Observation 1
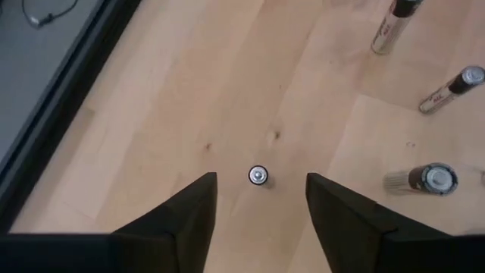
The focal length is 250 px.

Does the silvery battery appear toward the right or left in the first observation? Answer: Right
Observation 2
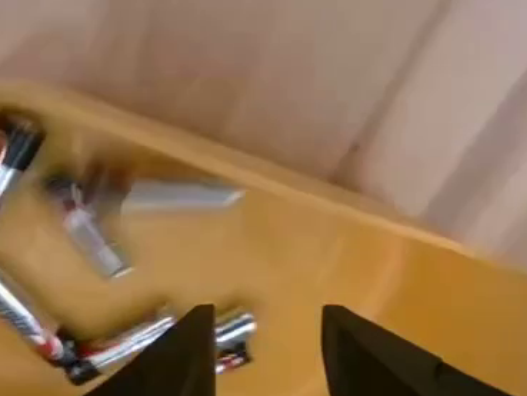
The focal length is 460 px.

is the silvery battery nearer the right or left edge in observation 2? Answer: Left
